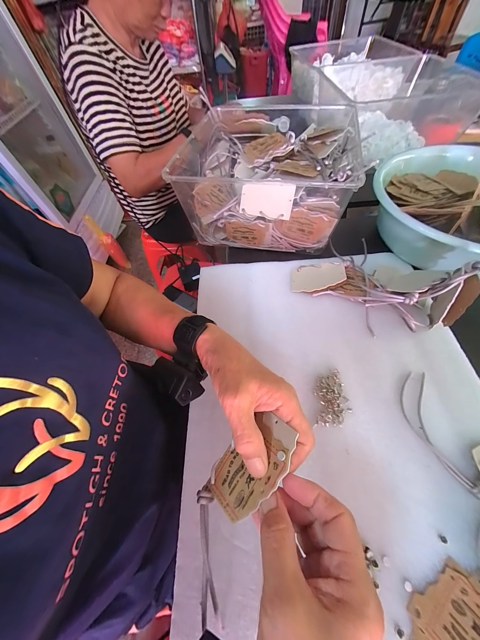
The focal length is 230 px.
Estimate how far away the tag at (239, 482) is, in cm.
19.2
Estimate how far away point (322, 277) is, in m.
0.377
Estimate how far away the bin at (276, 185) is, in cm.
45.8
